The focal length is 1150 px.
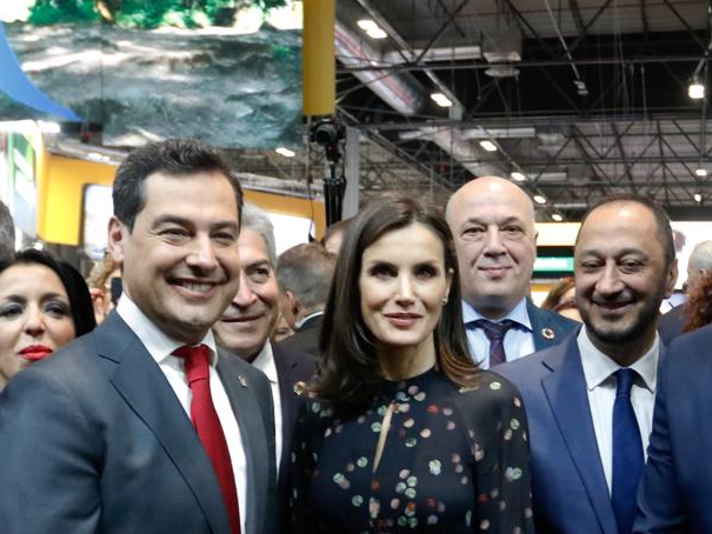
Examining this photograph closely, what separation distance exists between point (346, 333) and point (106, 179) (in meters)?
12.5

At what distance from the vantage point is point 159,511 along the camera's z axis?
2020mm

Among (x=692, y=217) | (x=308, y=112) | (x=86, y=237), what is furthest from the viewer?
(x=692, y=217)

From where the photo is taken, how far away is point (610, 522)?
2.53 m

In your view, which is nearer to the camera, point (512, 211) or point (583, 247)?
point (583, 247)

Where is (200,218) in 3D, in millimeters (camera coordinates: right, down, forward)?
(-295, -92, 2212)

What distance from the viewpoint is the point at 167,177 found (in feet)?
7.28

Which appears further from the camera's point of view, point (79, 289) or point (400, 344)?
point (79, 289)

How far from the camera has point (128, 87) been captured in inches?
342

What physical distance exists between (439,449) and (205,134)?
22.3 ft

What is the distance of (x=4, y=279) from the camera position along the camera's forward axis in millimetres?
3249

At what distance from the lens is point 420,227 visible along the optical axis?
2.43 m

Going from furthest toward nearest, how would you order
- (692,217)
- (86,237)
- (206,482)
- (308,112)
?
(692,217), (86,237), (308,112), (206,482)

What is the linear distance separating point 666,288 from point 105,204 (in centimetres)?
1191

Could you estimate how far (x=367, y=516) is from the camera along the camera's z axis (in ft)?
7.40

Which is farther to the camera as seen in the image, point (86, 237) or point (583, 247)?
point (86, 237)

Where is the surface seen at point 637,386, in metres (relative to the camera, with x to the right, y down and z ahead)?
(0.69, 0.29, 2.76)

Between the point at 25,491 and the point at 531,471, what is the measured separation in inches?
44.9

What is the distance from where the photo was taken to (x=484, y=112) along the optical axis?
19.3 metres

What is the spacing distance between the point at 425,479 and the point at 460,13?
13.9 meters

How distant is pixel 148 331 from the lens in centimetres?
222

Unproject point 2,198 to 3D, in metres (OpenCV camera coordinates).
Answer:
(-3.39, -0.66, 11.29)

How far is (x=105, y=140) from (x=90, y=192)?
18.3ft
